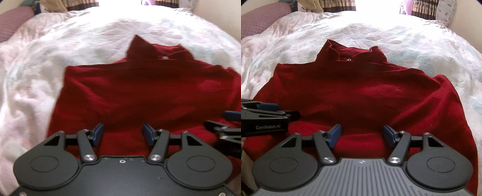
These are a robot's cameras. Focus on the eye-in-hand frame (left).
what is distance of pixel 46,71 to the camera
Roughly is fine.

Approximately 28 cm.

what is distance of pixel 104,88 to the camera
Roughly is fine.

Approximately 20 cm.

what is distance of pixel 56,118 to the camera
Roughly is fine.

Approximately 16 cm.

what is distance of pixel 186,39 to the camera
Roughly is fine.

Approximately 34 cm.

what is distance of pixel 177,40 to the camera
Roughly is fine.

Approximately 33 cm.

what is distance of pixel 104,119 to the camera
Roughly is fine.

Approximately 16 cm.

